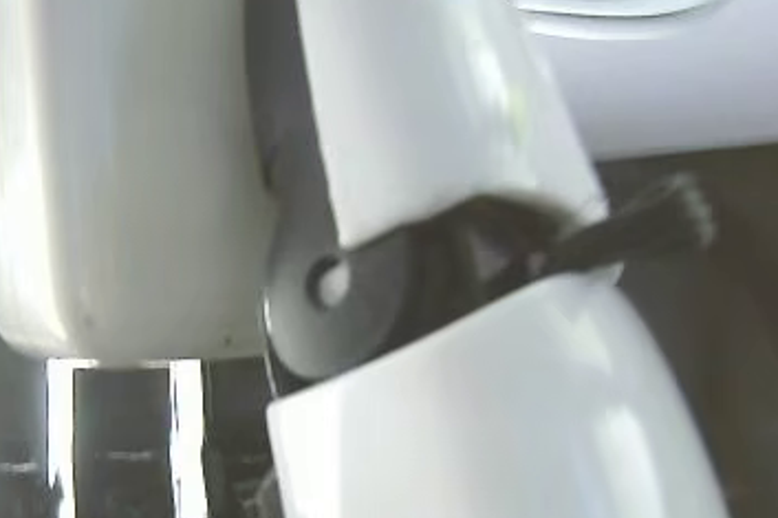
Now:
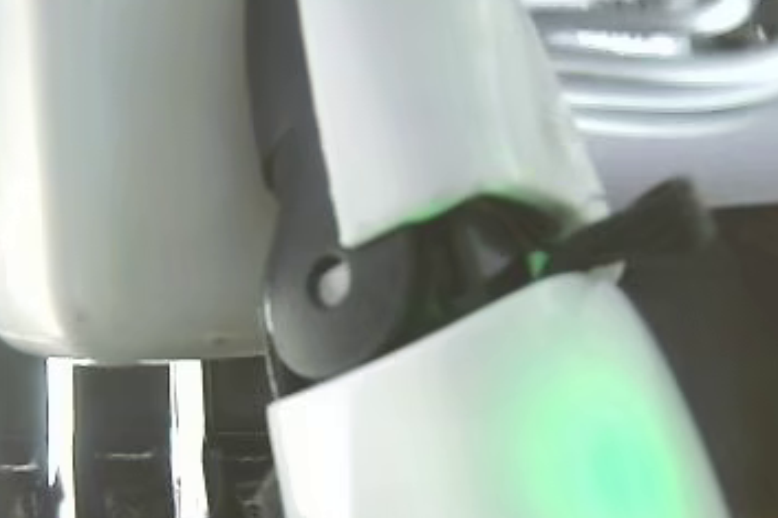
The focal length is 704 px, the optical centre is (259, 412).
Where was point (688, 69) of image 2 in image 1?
out of view
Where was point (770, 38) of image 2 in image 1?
out of view
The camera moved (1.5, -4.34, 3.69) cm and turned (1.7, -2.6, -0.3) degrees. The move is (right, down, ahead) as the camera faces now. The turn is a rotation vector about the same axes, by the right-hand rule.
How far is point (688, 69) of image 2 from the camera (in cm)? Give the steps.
Same point in image 1: out of view, so can't triangulate
Estimated depth ≈ 19.7 cm
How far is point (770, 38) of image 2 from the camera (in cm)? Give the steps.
Same point in image 1: out of view, so can't triangulate
Estimated depth ≈ 18.7 cm
